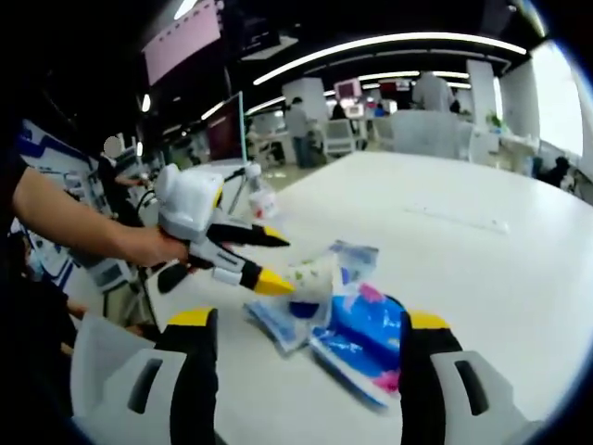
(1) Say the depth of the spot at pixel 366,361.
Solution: 16.3cm.
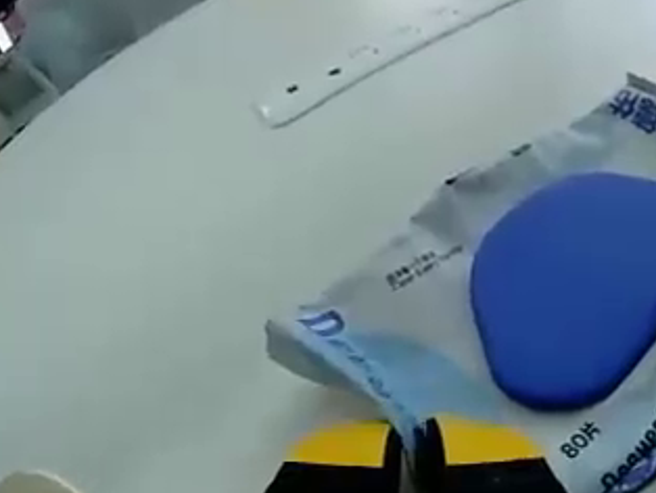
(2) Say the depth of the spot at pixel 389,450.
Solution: 9.3cm.
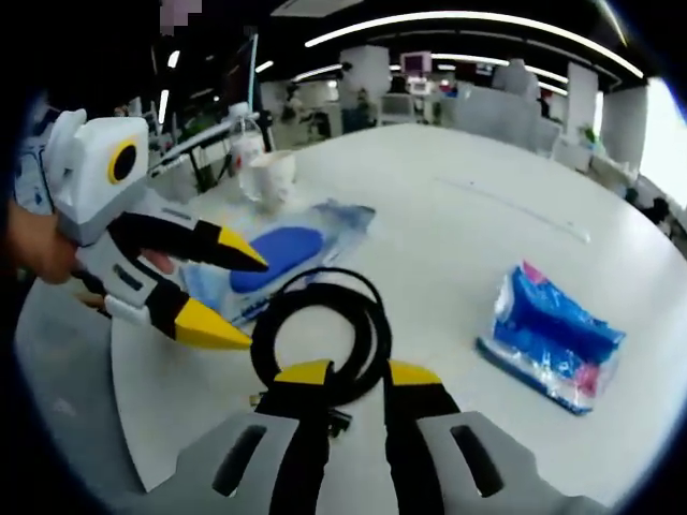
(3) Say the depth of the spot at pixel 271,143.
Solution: 67.5cm.
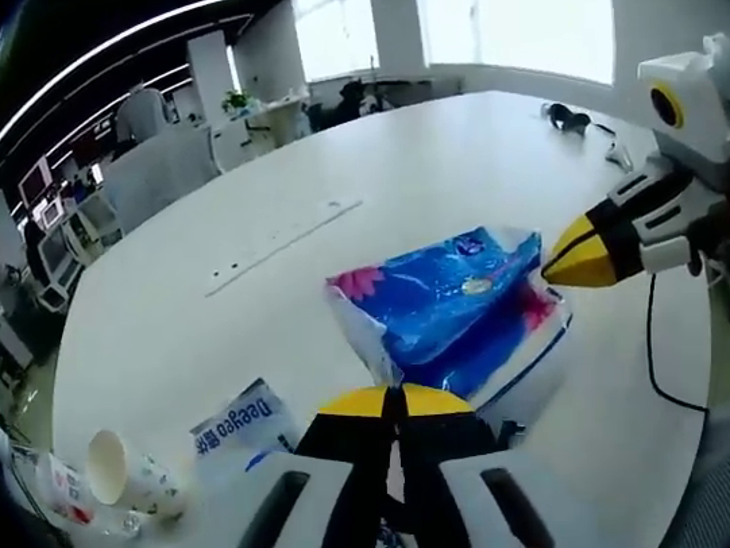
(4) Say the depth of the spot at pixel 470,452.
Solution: 6.1cm.
